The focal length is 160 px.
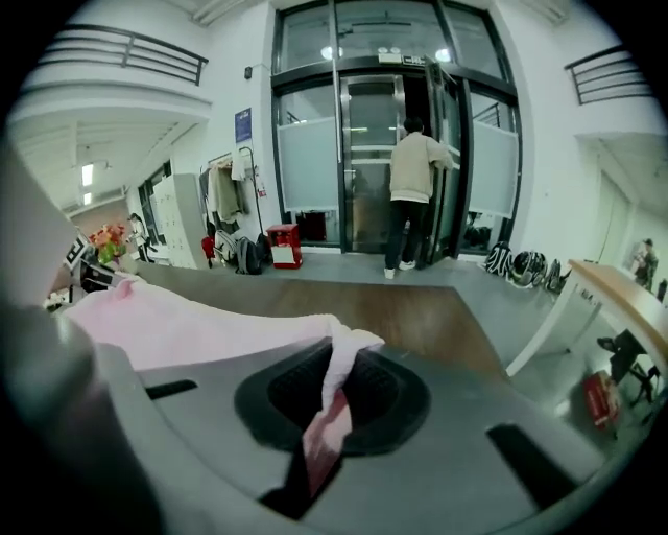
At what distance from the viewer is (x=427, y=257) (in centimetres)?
185.8

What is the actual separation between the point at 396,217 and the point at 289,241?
120.9cm

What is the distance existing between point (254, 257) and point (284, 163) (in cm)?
140.2

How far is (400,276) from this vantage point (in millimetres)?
1702

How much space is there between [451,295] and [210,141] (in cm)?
319.1

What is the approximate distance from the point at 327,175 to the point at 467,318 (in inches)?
86.61

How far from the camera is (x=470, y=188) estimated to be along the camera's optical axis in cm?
154.0

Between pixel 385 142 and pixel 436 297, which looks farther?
pixel 385 142

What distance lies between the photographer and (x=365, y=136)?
161.6 cm

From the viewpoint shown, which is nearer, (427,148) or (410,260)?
(427,148)

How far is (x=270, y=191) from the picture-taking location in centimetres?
196.4

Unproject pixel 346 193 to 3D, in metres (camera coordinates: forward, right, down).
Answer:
(1.972, 0.121, -0.886)

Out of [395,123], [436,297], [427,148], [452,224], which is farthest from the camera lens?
[452,224]

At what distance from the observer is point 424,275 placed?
5.533 ft

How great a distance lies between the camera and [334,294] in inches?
8.77

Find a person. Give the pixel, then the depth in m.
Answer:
(415, 188), 1.218 m

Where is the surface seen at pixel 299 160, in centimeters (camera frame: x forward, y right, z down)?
(194.0, -52.5, -140.1)

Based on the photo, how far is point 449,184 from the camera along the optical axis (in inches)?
63.72
